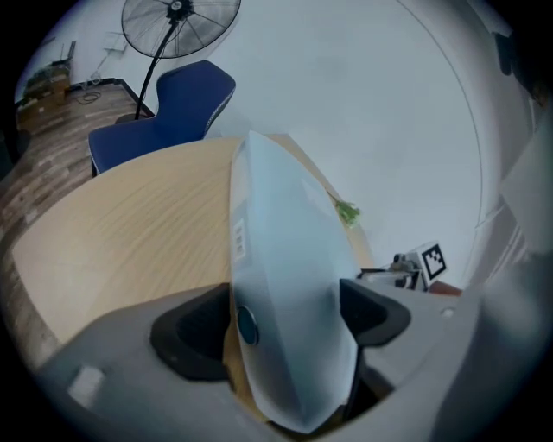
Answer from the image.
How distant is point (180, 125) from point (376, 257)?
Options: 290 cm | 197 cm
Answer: 197 cm
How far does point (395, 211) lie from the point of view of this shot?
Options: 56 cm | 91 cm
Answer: 91 cm
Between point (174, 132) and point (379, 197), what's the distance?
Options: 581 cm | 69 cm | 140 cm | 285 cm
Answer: 140 cm
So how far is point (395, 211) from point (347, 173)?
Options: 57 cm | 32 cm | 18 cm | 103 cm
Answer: 57 cm
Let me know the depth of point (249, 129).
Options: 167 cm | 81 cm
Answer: 81 cm
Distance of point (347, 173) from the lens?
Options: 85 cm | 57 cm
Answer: 85 cm
